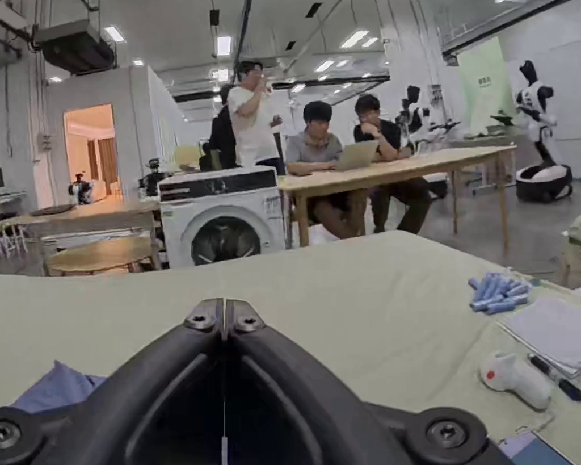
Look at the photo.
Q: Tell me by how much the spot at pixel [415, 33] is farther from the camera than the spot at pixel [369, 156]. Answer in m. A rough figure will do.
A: about 3.6 m
